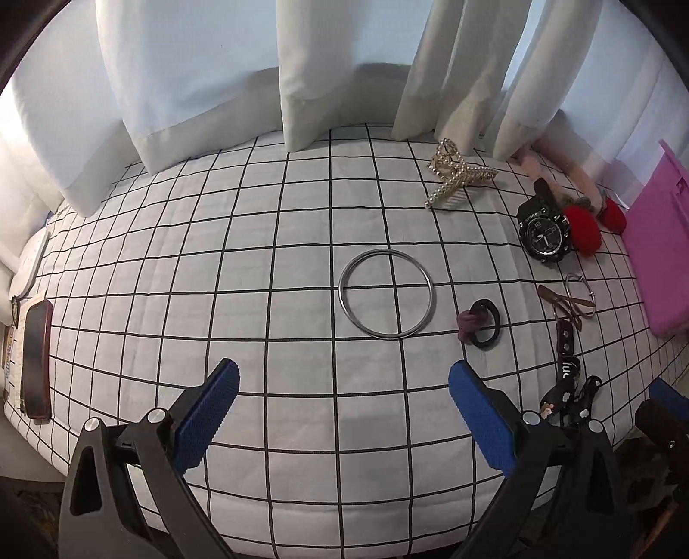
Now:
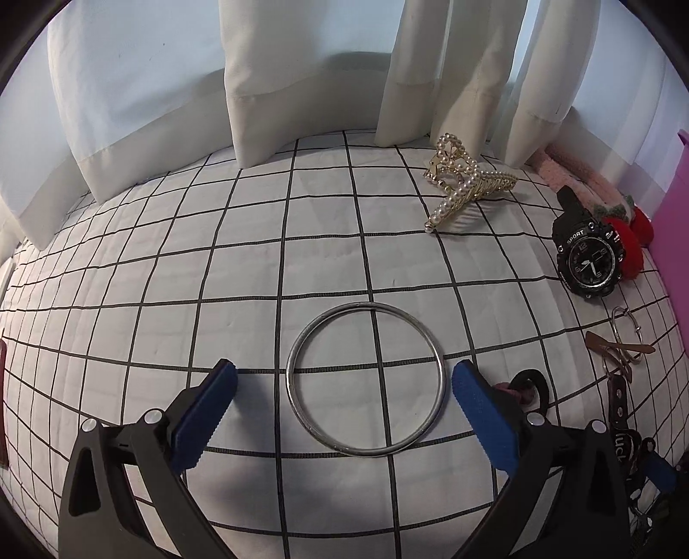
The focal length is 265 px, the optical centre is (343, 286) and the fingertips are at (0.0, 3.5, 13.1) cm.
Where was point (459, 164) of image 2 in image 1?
[453, 159]
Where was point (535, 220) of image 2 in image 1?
[509, 203]
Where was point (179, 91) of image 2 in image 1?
[233, 84]
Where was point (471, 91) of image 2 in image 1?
[468, 103]
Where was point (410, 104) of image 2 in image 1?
[420, 110]
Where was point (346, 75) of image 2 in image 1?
[371, 82]
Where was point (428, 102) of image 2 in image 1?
[434, 107]
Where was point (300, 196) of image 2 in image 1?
[339, 178]
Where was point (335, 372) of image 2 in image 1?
[368, 289]
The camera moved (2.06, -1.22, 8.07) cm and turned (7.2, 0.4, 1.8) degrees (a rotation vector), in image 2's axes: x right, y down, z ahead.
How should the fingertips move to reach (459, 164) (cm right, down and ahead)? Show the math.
Same point in image 1: (453, 159)
Lens distortion: too large to triangulate
Depth ≈ 15.3 cm
Right of the camera ≈ 7.8 cm
Down from the camera ≈ -8.3 cm
Offset = (right, down, depth) − fingertips = (7.8, -8.3, 15.3) − (0.0, 3.5, 13.1) = (7.8, -11.8, 2.2) cm
Is that point where the fingertips would close? no
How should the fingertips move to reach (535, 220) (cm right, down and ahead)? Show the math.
Same point in image 1: (509, 203)
Lens distortion: too large to triangulate
Depth ≈ 17.0 cm
Right of the camera ≈ 15.8 cm
Down from the camera ≈ -5.4 cm
Offset = (right, down, depth) − fingertips = (15.8, -5.4, 17.0) − (0.0, 3.5, 13.1) = (15.8, -8.9, 3.9) cm
Is that point where the fingertips would close? no
